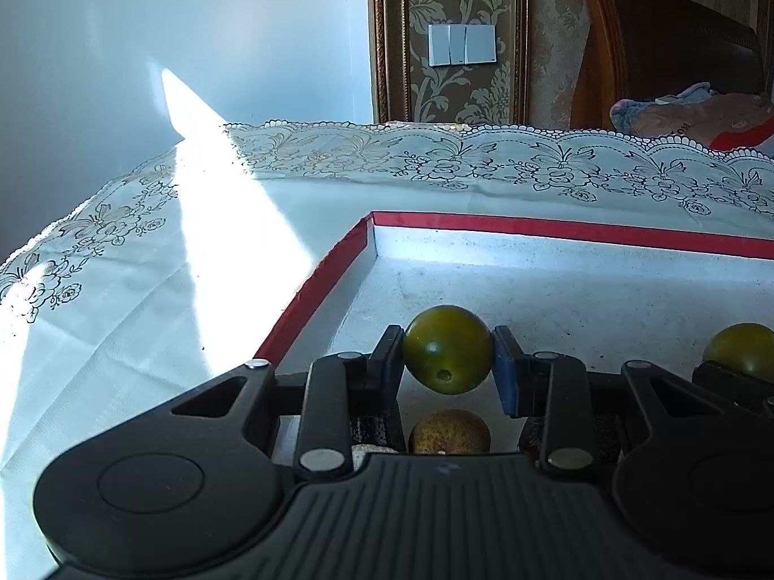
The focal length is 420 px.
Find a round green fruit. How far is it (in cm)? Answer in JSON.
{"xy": [448, 349], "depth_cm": 13.3}
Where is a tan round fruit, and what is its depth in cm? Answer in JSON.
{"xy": [449, 431], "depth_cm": 14.1}
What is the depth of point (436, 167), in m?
0.440
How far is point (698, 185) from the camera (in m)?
0.410
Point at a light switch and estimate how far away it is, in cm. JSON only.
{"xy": [459, 44], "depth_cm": 82.9}
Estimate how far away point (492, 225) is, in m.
0.266
